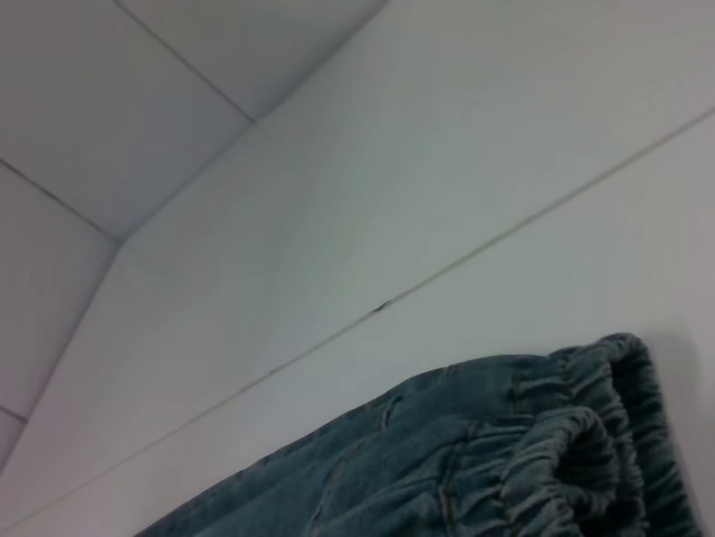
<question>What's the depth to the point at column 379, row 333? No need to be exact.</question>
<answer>41 cm</answer>
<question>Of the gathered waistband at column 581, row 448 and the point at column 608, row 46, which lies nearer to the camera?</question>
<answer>the gathered waistband at column 581, row 448</answer>
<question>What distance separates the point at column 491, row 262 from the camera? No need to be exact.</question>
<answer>37 cm</answer>
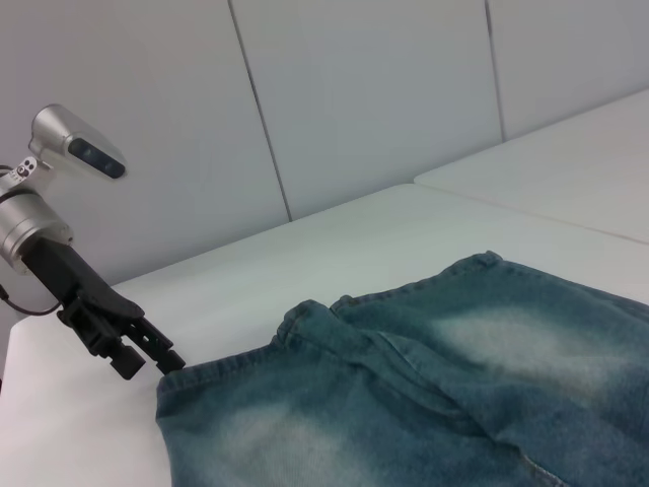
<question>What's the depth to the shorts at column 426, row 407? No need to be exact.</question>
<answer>40 cm</answer>
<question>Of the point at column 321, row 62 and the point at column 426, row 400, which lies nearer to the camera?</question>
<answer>the point at column 426, row 400</answer>
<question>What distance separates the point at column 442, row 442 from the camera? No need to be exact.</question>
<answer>38 cm</answer>
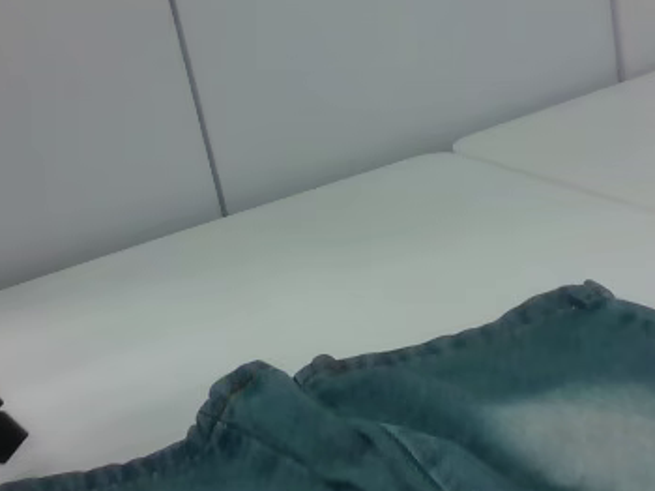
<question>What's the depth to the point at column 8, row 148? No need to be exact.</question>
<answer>83 cm</answer>
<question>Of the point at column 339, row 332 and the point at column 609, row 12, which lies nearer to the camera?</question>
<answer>the point at column 339, row 332</answer>
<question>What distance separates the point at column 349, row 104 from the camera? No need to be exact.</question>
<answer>92 cm</answer>
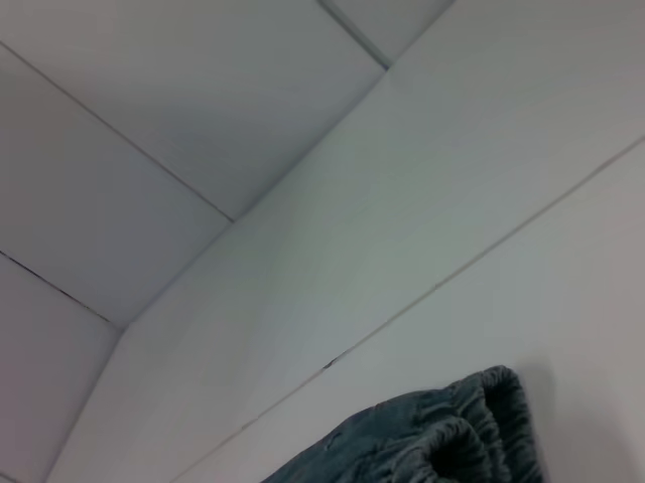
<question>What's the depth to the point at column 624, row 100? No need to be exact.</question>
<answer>39 cm</answer>
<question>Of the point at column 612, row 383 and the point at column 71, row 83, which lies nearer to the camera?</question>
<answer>the point at column 612, row 383</answer>
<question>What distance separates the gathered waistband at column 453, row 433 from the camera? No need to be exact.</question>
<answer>26 cm</answer>
